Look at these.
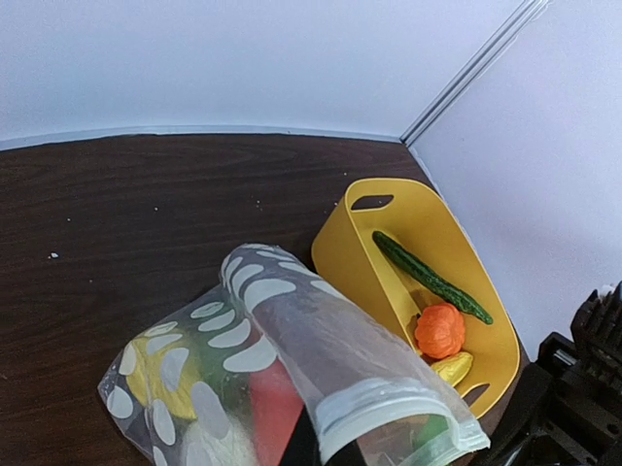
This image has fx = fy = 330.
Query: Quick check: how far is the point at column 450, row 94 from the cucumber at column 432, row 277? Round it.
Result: approx. 49 centimeters
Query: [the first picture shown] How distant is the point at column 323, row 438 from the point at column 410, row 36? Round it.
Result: approx. 63 centimeters
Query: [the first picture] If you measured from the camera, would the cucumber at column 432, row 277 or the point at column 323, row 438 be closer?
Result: the point at column 323, row 438
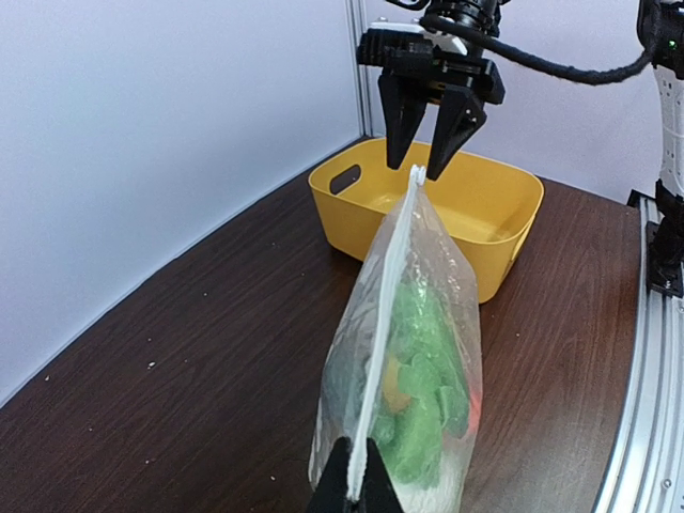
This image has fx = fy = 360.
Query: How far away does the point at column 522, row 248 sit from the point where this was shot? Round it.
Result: approx. 52 centimeters
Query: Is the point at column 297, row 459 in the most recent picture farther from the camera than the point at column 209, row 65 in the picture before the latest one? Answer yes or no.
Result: no
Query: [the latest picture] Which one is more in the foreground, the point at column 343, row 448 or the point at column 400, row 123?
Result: the point at column 343, row 448
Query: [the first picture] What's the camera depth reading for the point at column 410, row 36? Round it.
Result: approx. 50 centimeters
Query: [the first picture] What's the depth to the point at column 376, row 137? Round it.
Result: approx. 75 centimeters
